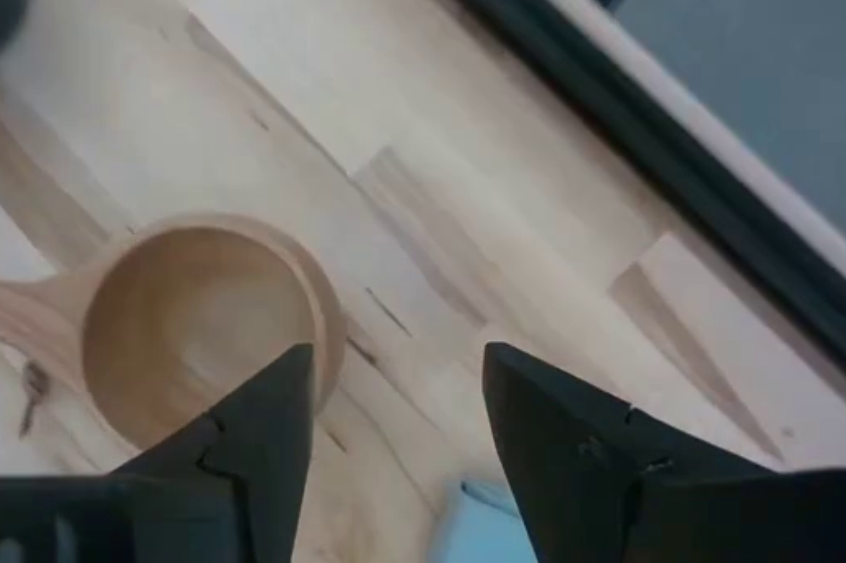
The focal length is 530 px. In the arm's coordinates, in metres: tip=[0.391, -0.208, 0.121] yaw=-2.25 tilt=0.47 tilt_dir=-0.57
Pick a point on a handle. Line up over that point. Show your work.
Handle: pixel (12, 314)
Where the gripper would land: (387, 341)
Offset right in the picture ≈ -0.131 m
Offset up in the picture ≈ 0.011 m
Picture right, in the arm's axes = (cos(yaw), sin(yaw)) = (cos(-2.25), sin(-2.25)) = (-0.628, -0.778)
Picture up, in the arm's axes = (-sin(yaw), cos(yaw)) = (0.778, -0.628)
Move = offset right × picture right + offset up × picture up = -0.131 × (-0.628, -0.778) + 0.011 × (0.778, -0.628) = (0.091, 0.095) m
Goal = tip + move = (0.391, -0.208) + (0.091, 0.095) = (0.482, -0.113) m
Distance to move = √(0.091² + 0.095²) = 0.132 m
Lined up before moving (within 0.02 m)? 0.132 ≥ 0.02, so no
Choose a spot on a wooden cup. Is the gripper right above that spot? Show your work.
Wooden cup: pixel (151, 327)
Where the gripper would land: (387, 341)
Offset right in the picture ≈ -0.091 m
Offset up in the picture ≈ 0.006 m
Picture right, in the arm's axes = (cos(yaw), sin(yaw)) = (cos(-2.25), sin(-2.25)) = (-0.628, -0.778)
Picture up, in the arm's axes = (-sin(yaw), cos(yaw)) = (0.778, -0.628)
Move = offset right × picture right + offset up × picture up = -0.091 × (-0.628, -0.778) + 0.006 × (0.778, -0.628) = (0.062, 0.067) m
Goal = tip + move = (0.391, -0.208) + (0.062, 0.067) = (0.453, -0.141) m
Distance to move = √(0.062² + 0.067²) = 0.091 m
Lined up (within 0.02 m)? 0.091 ≥ 0.02, so no
